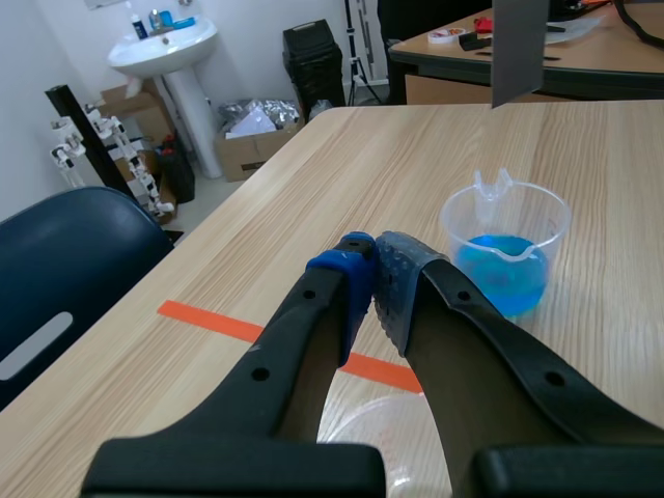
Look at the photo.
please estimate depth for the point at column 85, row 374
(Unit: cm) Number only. 38.7
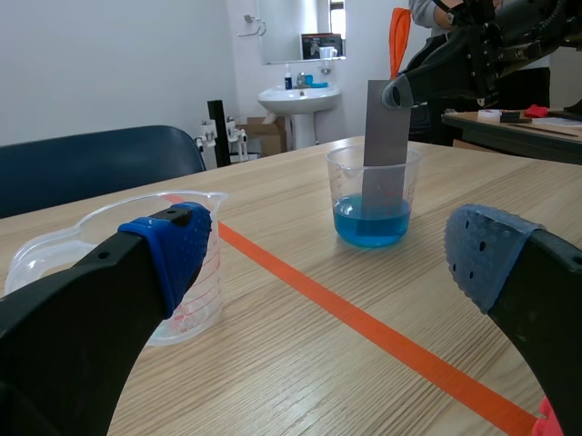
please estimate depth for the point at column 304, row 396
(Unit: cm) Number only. 19.7
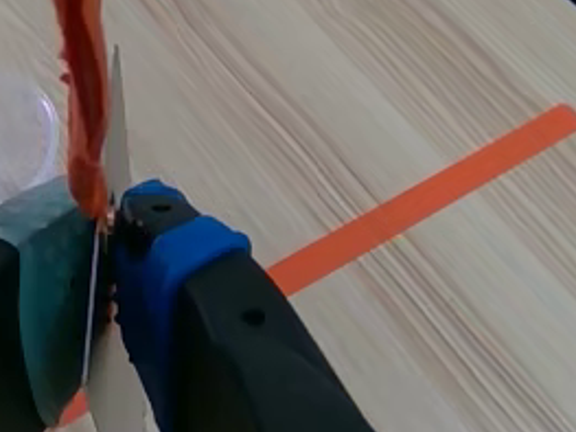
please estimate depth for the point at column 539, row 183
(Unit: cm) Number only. 49.7
